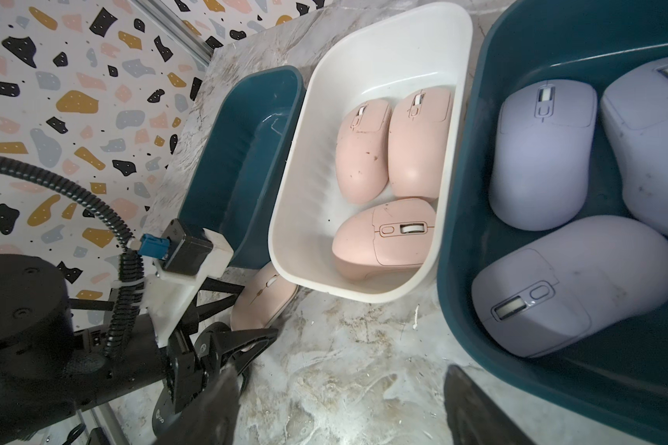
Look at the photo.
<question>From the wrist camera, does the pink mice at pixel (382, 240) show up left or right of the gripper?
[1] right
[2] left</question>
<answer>1</answer>
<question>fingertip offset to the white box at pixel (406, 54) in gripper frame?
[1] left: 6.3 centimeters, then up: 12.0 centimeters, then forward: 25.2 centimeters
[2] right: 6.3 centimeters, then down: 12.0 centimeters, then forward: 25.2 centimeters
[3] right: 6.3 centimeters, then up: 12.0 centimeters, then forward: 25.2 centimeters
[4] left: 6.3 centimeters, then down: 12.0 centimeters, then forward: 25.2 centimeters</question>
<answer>3</answer>
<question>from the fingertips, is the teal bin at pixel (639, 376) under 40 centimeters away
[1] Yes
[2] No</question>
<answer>1</answer>
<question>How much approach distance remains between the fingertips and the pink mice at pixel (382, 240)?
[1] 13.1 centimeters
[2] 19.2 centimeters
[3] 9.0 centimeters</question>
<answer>1</answer>
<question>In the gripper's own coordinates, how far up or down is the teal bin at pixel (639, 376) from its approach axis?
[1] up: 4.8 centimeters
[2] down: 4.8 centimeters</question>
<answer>2</answer>
